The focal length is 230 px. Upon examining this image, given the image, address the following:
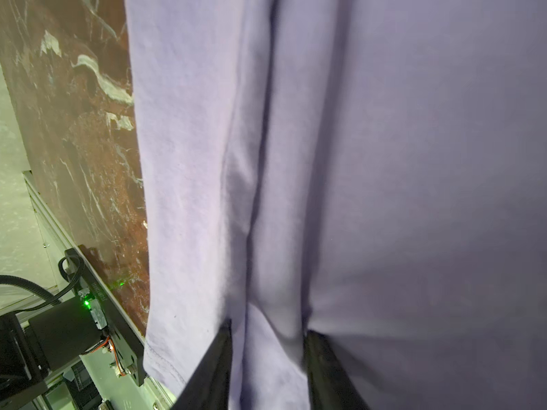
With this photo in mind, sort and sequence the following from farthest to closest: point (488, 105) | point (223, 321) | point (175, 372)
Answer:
1. point (175, 372)
2. point (223, 321)
3. point (488, 105)

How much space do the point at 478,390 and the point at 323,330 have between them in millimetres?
44

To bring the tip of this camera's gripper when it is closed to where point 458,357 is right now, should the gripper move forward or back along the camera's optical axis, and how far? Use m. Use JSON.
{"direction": "back", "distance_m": 0.028}

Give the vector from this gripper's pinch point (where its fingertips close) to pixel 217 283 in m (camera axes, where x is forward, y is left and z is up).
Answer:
(0.013, 0.022, 0.017)

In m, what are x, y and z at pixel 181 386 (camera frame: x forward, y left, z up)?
(0.165, 0.067, -0.124)

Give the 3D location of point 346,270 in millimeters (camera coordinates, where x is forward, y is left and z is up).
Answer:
(79, -24, -21)

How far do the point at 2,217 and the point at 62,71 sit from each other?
17.20 inches

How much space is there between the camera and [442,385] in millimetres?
71

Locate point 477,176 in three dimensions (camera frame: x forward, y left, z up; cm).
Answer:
(5.3, -4.6, 0.6)

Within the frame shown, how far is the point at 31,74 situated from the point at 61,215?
179 mm

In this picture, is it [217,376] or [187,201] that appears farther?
[187,201]

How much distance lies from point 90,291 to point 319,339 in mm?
325

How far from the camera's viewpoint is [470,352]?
0.211 ft

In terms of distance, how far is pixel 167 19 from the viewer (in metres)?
0.09

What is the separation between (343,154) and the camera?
0.07m

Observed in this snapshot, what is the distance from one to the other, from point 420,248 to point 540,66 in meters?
0.04

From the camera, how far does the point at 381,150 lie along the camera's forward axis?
63mm

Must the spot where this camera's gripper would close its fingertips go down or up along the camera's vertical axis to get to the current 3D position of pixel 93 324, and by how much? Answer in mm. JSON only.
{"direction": "down", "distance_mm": 86}

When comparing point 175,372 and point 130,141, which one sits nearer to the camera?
point 130,141

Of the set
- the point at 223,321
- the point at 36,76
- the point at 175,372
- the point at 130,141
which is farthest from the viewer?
the point at 36,76

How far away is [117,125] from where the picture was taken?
14.9 centimetres

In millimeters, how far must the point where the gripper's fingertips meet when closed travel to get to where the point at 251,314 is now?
13

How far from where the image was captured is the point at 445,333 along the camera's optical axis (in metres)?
0.07

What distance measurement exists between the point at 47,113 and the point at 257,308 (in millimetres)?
298

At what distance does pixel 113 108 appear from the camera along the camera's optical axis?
14.6 cm

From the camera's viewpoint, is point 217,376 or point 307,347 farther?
point 307,347

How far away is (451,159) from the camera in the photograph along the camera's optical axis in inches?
2.17
